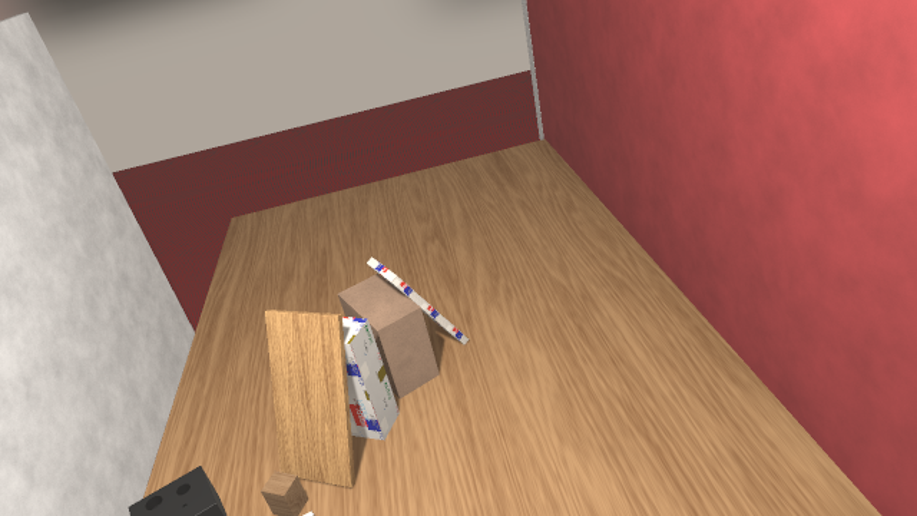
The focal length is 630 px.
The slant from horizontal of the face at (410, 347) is 90 degrees.
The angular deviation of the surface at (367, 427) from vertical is 0 degrees.
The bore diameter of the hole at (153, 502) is 2 cm.
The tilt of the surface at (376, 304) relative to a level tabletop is 0 degrees.
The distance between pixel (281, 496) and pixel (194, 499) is 11 cm.
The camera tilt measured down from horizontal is 31 degrees.
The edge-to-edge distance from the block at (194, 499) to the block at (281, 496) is 5 cm.
